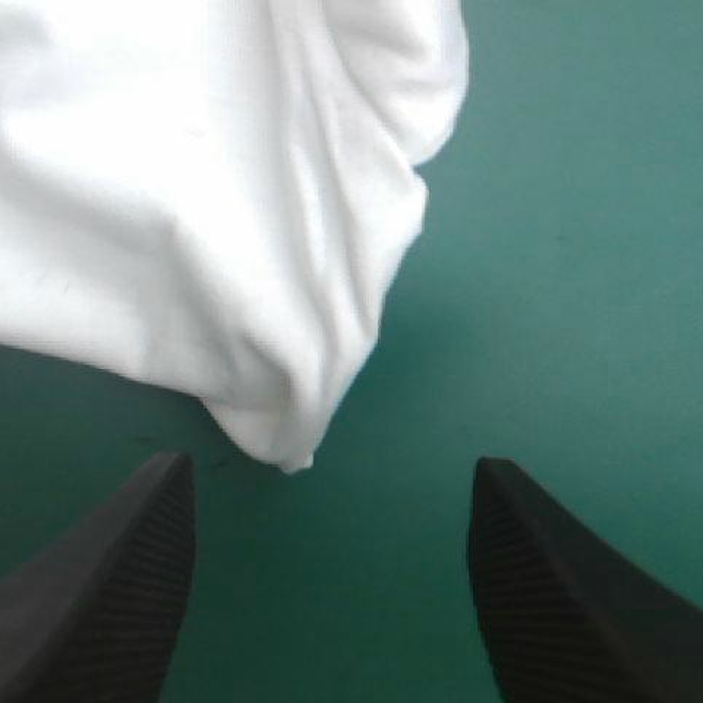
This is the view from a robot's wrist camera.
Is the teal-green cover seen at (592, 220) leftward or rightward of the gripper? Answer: Right
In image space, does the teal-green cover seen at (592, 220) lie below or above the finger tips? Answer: Above
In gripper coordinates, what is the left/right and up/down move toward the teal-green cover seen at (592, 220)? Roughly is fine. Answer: 6 centimetres to the right, 3 centimetres up
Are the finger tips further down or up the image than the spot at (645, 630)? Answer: Up
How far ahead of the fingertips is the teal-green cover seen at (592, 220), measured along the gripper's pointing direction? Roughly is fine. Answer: 7 centimetres
